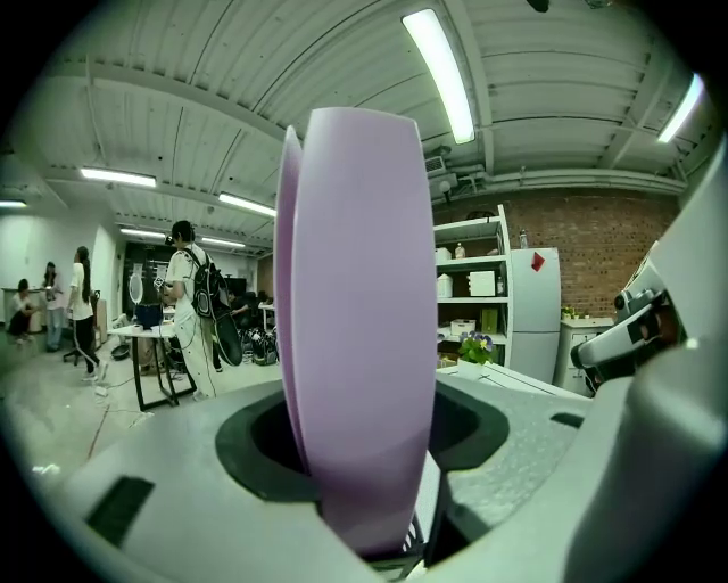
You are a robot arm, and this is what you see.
Quick one: depth of the surface at (470, 326)? (in cm) Number only. 181
please estimate depth for the surface at (451, 155)
(in cm) Number only. 184
Which is at a greater distance from the camera, the surface at (430, 180) or the surface at (212, 220)? surface at (212, 220)
Depth ordering question: the surface at (264, 241) in front of the surface at (253, 356) relative to the camera? Answer yes or no. no
In this photo, does the surface at (462, 213) lie less than 200 centimetres from the point the shot was taken from? Answer yes or no. no
